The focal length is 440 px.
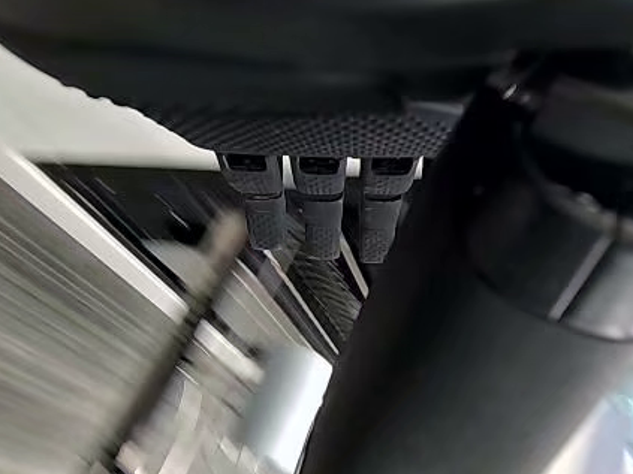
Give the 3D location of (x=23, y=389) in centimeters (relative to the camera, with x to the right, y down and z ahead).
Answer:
(-45.3, 23.8, 71.2)

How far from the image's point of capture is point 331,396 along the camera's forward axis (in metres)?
0.067

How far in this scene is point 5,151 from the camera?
59.0 centimetres

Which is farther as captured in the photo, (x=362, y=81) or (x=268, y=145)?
(x=268, y=145)

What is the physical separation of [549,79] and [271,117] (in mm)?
45

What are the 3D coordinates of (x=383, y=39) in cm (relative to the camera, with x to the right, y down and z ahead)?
(0.7, -1.9, 4.5)

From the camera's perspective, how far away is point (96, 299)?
2.624 feet

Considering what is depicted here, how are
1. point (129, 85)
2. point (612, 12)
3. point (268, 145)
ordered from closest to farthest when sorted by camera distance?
point (612, 12)
point (129, 85)
point (268, 145)

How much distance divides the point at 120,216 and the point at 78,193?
0.056m

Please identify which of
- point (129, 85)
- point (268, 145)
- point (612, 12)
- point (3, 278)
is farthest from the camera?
point (3, 278)

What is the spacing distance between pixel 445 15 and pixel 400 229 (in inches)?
0.93

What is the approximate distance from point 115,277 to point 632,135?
0.875m

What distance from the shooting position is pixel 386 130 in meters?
0.077

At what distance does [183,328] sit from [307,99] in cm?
33.9

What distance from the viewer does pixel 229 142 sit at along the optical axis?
0.290 ft

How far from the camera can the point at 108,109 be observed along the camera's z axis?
1.352 ft

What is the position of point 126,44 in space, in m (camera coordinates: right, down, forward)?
(-0.020, -0.020, 0.051)

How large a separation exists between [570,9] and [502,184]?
15mm

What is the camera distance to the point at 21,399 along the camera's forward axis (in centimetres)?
71.1

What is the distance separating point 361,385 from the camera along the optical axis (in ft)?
0.191

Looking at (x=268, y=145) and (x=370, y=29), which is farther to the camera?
(x=268, y=145)

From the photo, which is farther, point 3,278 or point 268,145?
point 3,278

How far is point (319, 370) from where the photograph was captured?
0.452m
